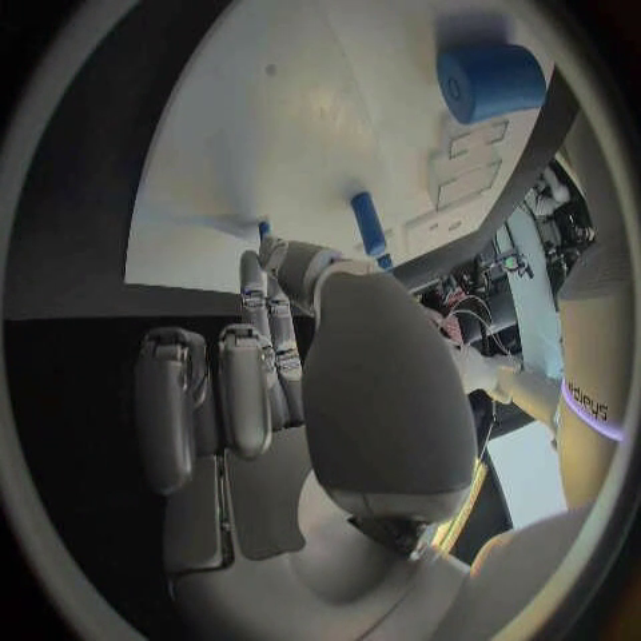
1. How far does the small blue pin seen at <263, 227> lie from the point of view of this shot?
Estimated at 11.6 cm.
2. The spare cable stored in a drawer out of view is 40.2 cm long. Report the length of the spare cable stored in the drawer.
The spare cable is 40.2 cm long.
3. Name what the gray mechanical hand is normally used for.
Grasping and handling objects
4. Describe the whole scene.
A gray robotic hand reaches toward a white surface holding blue objects of different sizes. The view is a round fisheye image with dark edges. Cables, equipment and part of a light-colored robot body with a glowing purple ring are visible on the right.
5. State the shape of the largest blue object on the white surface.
A cylinder
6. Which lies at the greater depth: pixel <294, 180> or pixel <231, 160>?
Pixel <294, 180> is further away.
